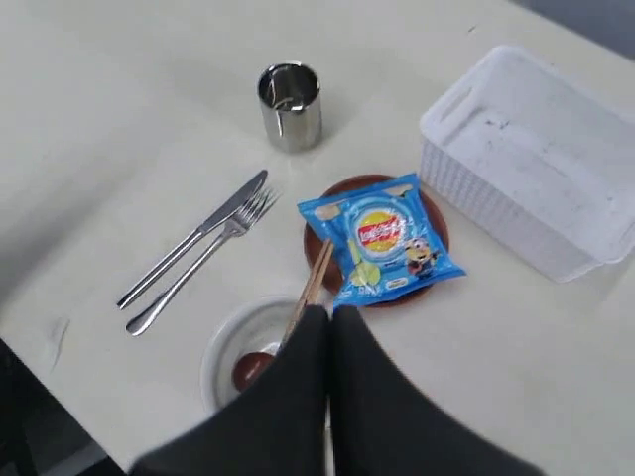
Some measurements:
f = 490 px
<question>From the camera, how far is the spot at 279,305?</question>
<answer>0.460 meters</answer>
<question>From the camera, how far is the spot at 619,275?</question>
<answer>0.504 meters</answer>
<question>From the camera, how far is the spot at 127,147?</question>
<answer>0.591 meters</answer>
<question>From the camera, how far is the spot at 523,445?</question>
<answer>0.440 meters</answer>
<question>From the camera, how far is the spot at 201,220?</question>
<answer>0.546 meters</answer>
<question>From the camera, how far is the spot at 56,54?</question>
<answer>0.659 meters</answer>
